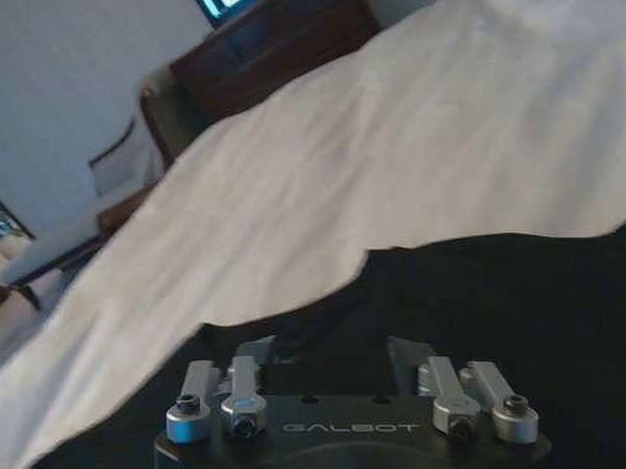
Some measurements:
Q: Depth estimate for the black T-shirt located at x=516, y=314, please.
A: 27.8 centimetres.
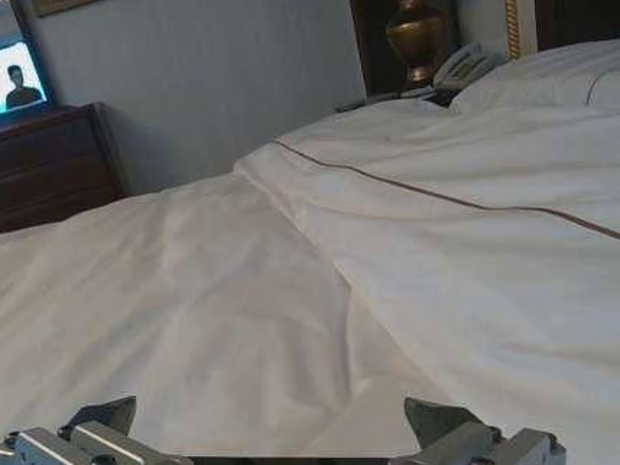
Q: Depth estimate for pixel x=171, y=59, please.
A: 328.1 centimetres.
